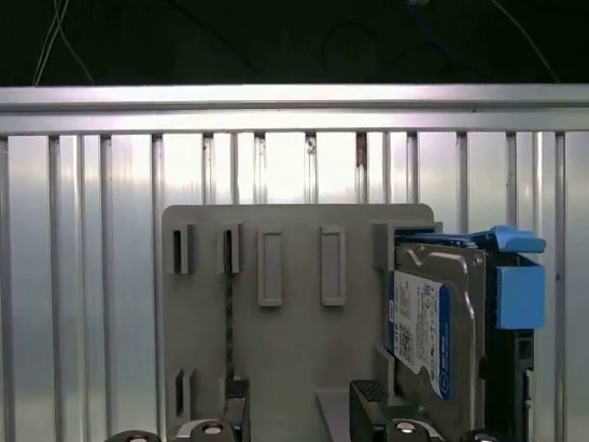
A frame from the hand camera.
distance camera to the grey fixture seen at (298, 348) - 12.7 inches
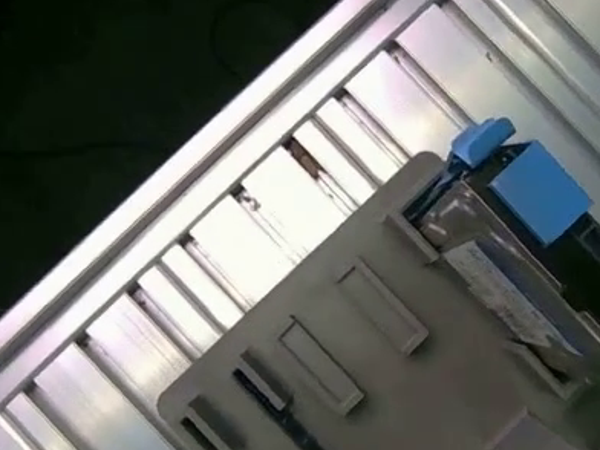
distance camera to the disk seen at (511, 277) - 8.4 inches
